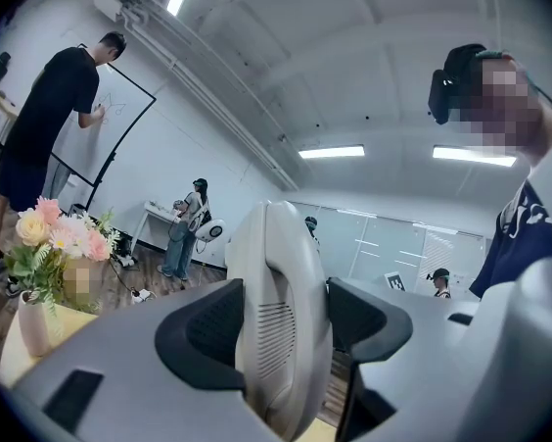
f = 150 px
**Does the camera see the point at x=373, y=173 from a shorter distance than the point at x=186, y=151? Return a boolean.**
False

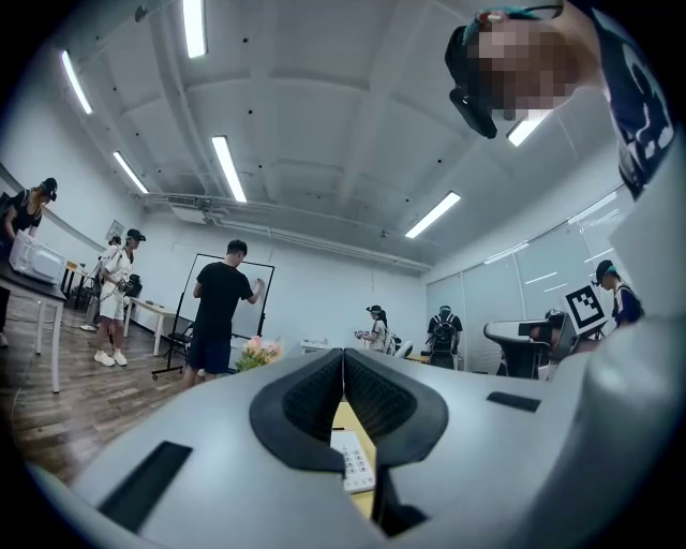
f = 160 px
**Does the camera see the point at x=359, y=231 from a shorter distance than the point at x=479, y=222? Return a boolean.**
False

